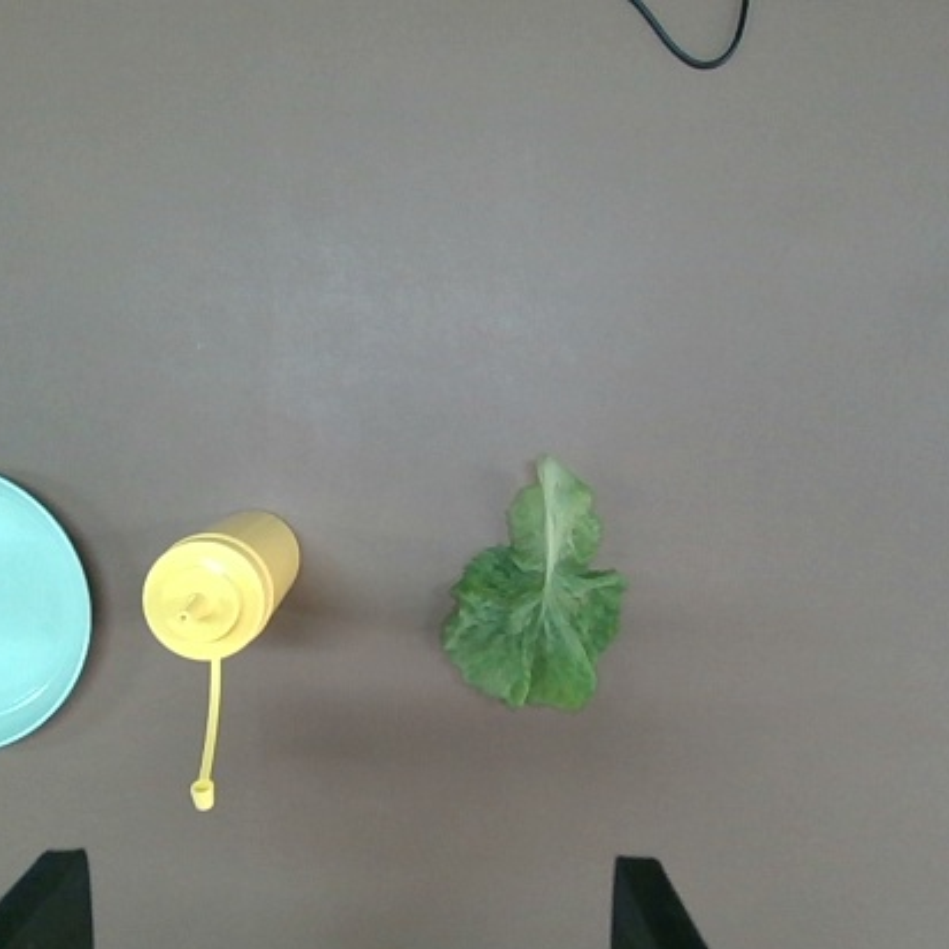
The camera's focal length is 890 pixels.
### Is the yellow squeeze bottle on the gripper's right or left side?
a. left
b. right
a

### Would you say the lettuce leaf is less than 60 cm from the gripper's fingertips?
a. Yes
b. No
a

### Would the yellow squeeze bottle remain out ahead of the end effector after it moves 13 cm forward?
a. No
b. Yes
b

